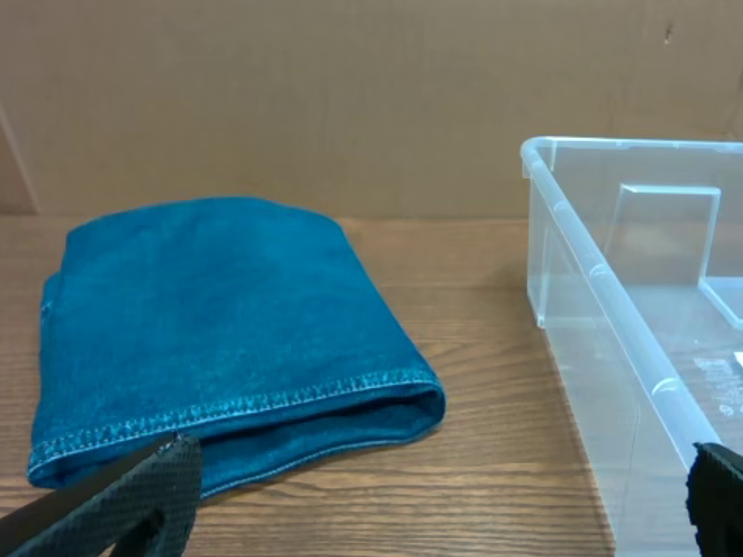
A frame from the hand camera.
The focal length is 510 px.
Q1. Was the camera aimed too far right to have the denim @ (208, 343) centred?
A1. yes

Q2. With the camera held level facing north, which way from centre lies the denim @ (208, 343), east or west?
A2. west

